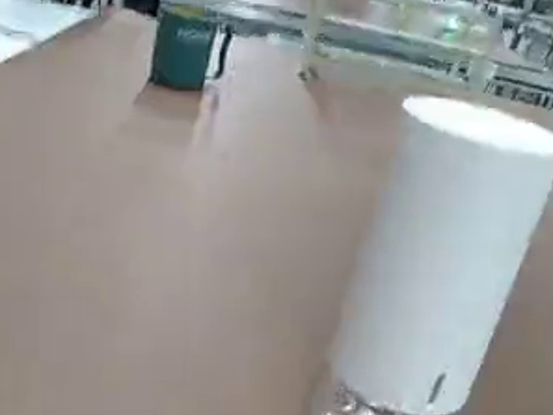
1. Please, the length of the white cylindrical lid at (475, 172)?
A) 80.4 centimeters
B) 22.7 centimeters
C) 12.0 centimeters
D) 42.7 centimeters
C
2. Hey, how wide's the white cylindrical lid at (475, 172)?
A) 5.4 centimeters
B) 17.8 centimeters
C) 3.0 centimeters
D) 9.8 centimeters
A
3. How far is the white cylindrical lid at (475, 172) from where the picture was taken?
A) 5.9 centimeters
B) 48.9 centimeters
C) 12.0 centimeters
D) 24.2 centimeters
D
